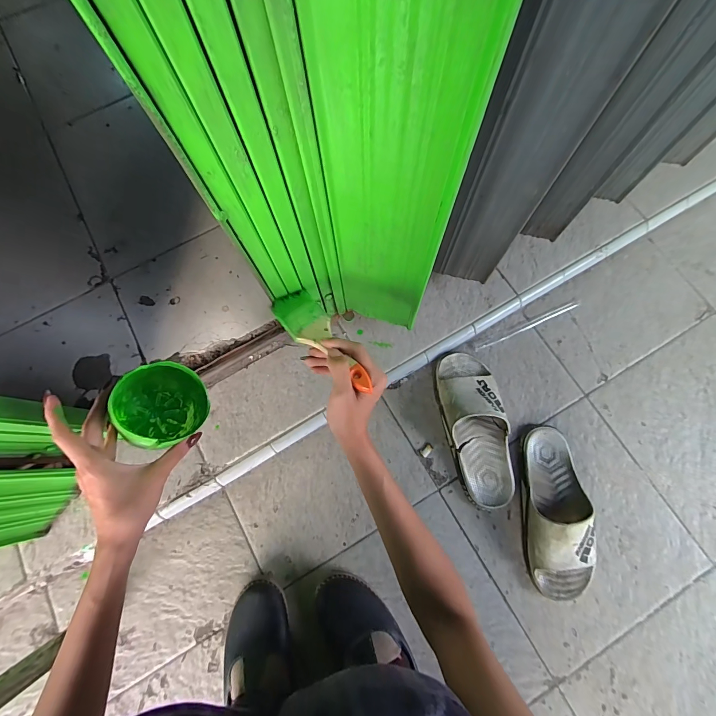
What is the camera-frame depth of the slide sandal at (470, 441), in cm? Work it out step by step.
Edge pixels: (453, 352), (503, 507)
Actual span across the view ≈ 25.8 cm
Span in the image = √((503 − 453)² + (507 − 352)²) = 163 px
Focal length ≈ 340 px
Distance from the camera = focal length × actual span / span in the image = 340 × 25.8 / 163 = 53.8 cm
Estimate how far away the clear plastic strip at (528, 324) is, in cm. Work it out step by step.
Edge pixels: (475, 351), (578, 302)
Actual span across the view ≈ 20.2 cm
Span in the image = √((578 − 475)² + (351 − 302)²) = 114 px
Distance from the camera = focal length × actual span / span in the image = 340 × 20.2 / 114 = 60.2 cm
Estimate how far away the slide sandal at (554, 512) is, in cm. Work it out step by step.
Edge pixels: (553, 427), (563, 600)
Actual span across the view ≈ 25.7 cm
Span in the image = √((563 − 553)² + (600 − 427)²) = 173 px
Distance from the camera = focal length × actual span / span in the image = 340 × 25.7 / 173 = 50.5 cm
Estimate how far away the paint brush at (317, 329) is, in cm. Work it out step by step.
Edge pixels: (285, 295), (364, 394)
Actual span across the view ≈ 14.4 cm
Span in the image = √((364 − 285)² + (394 − 295)²) = 127 px
Distance from the camera = focal length × actual span / span in the image = 340 × 14.4 / 127 = 38.6 cm
